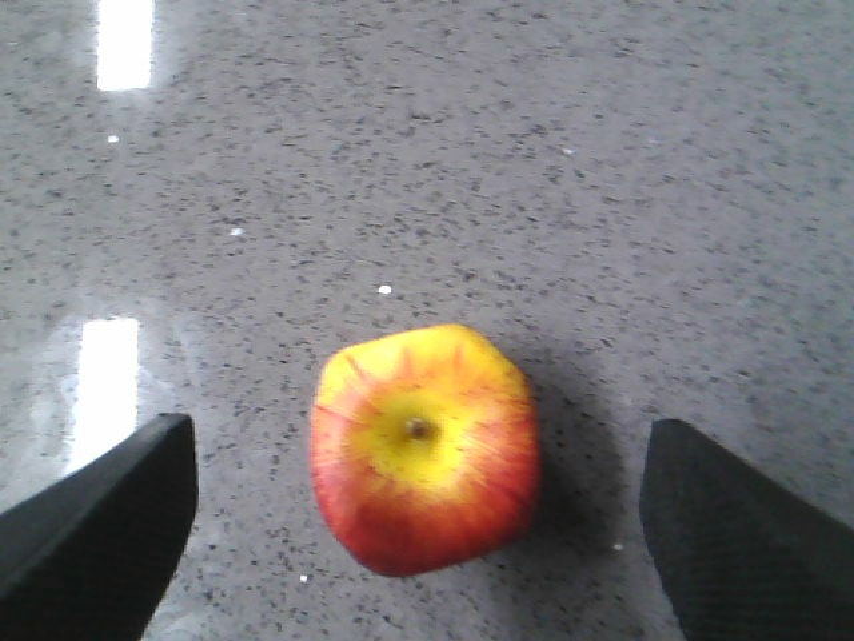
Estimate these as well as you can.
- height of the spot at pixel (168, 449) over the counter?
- 0.133 metres
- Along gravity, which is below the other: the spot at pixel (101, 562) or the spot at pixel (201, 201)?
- the spot at pixel (201, 201)
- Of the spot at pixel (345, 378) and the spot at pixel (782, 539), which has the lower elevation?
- the spot at pixel (345, 378)
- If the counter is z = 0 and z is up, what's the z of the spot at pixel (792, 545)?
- 0.157 metres
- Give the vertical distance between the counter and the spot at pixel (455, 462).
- 0.063 metres
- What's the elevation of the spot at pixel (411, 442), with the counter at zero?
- 0.062 metres
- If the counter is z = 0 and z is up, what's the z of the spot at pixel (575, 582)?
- 0.000 metres
